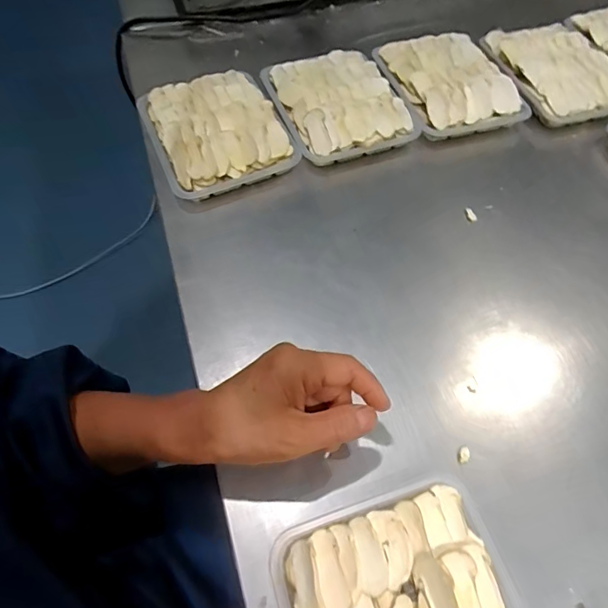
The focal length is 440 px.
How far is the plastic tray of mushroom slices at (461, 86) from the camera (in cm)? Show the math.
Endpoints: (372, 52), (530, 115)
Physical size ≈ 20.4 cm
Size in the image = √((530 − 372)² + (115 − 52)²) = 170 px
Depth = focal length × physical size / size in the image = 440 × 20.4 / 170 = 52.8 cm
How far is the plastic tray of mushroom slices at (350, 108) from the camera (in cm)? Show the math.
Endpoints: (261, 72), (419, 134)
Physical size ≈ 19.6 cm
Size in the image = √((419 − 261)² + (134 − 72)²) = 170 px
Depth = focal length × physical size / size in the image = 440 × 19.6 / 170 = 50.7 cm
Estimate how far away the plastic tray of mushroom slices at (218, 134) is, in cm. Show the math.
Endpoints: (155, 152), (275, 111)
Physical size ≈ 13.9 cm
Size in the image = √((275 − 155)² + (152 − 111)²) = 127 px
Depth = focal length × physical size / size in the image = 440 × 13.9 / 127 = 48.2 cm
